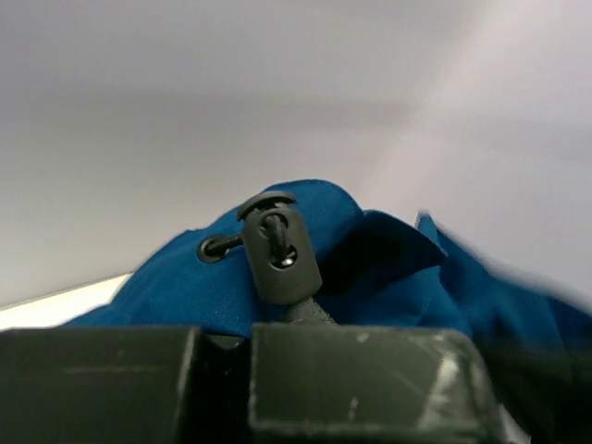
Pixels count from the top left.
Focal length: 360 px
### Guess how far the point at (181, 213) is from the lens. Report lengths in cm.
59 cm

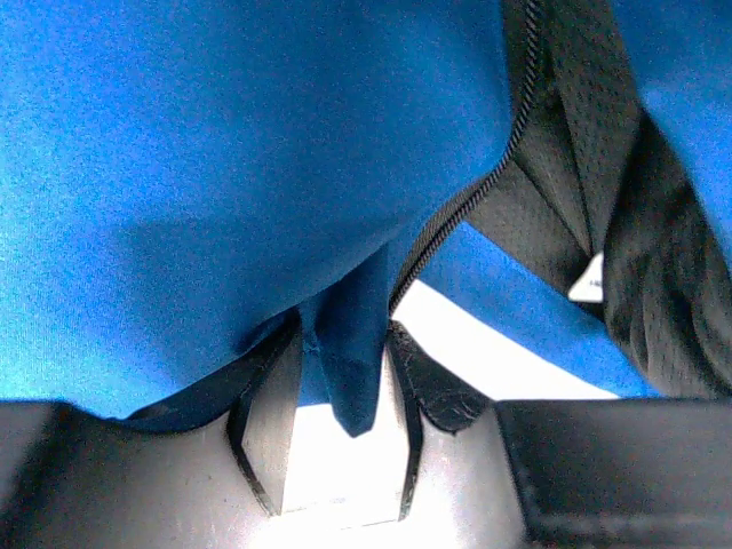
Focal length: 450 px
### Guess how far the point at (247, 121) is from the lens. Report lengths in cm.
10 cm

